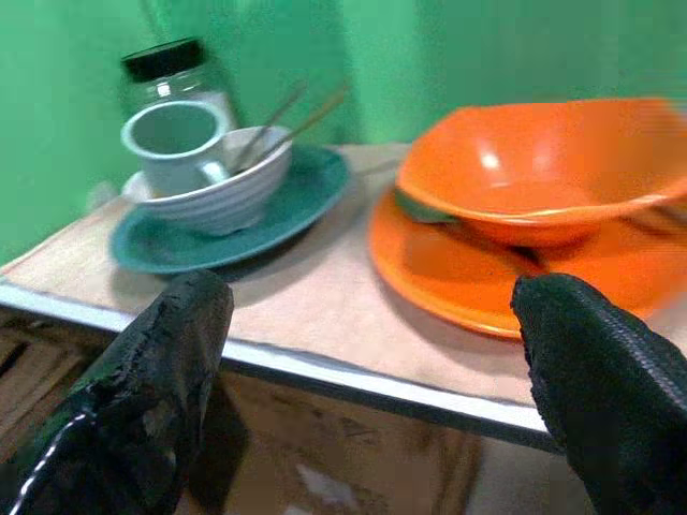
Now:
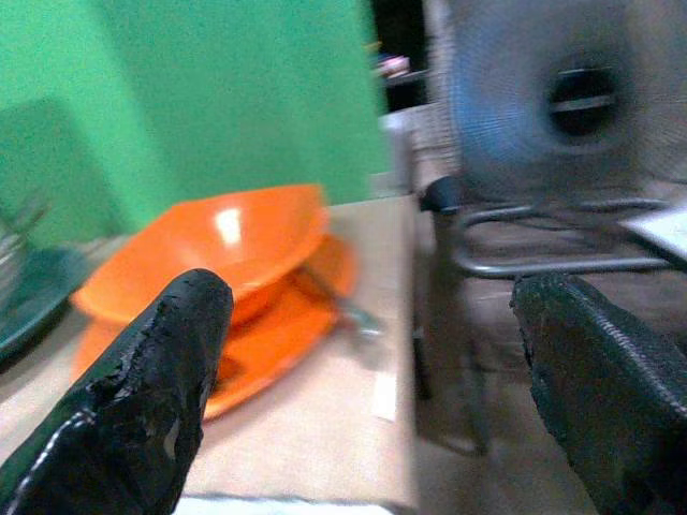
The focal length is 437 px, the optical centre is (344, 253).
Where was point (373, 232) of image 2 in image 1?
out of view
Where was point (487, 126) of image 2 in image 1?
out of view
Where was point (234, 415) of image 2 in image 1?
hidden
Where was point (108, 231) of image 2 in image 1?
[338, 137]
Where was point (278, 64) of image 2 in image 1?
out of view
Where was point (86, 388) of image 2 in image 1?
on the gripper
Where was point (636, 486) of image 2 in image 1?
on the gripper
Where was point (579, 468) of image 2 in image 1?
on the gripper
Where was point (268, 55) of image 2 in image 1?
out of view
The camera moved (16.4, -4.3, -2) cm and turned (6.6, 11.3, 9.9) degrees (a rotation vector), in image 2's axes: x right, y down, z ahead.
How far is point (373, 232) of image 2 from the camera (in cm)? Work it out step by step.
In image 1: out of view, so can't triangulate
Depth ≈ 40.0 cm
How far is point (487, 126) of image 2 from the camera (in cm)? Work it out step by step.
In image 1: out of view, so can't triangulate
Depth ≈ 67.7 cm
